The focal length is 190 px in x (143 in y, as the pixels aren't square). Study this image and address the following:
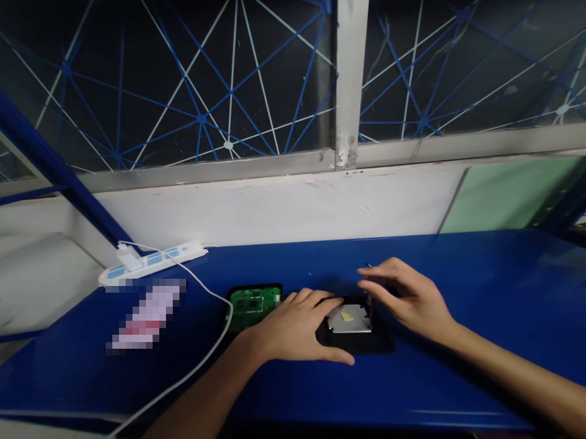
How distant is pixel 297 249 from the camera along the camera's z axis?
56.2cm

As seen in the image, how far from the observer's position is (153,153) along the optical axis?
18.83 inches

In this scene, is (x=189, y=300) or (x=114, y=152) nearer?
(x=189, y=300)

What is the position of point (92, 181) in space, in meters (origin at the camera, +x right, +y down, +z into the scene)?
(-0.596, -0.148, 0.532)

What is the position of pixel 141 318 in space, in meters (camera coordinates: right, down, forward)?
(-0.275, 0.235, 0.335)

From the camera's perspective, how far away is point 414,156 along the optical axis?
20.68 inches

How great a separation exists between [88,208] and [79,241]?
28.7 cm

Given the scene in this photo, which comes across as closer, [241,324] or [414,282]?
[414,282]

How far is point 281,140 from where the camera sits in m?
0.464

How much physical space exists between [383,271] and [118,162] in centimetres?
70.2

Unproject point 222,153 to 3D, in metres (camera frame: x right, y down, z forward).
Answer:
(-0.182, -0.225, 0.481)

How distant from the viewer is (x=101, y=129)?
437 millimetres

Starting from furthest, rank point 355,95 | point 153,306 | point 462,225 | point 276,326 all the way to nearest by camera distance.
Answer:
1. point 462,225
2. point 355,95
3. point 153,306
4. point 276,326

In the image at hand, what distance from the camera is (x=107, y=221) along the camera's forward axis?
1.614 feet

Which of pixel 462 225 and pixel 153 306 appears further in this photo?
pixel 462 225

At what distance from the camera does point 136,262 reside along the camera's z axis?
45.6cm

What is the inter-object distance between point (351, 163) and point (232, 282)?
1.550ft

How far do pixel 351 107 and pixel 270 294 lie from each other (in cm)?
54.2

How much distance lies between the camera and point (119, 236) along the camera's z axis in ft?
1.729

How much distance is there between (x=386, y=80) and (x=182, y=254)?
2.425 feet

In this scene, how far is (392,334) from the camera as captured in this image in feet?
0.967

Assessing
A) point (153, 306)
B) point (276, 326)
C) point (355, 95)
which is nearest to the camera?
point (276, 326)

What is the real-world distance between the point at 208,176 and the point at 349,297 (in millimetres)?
512
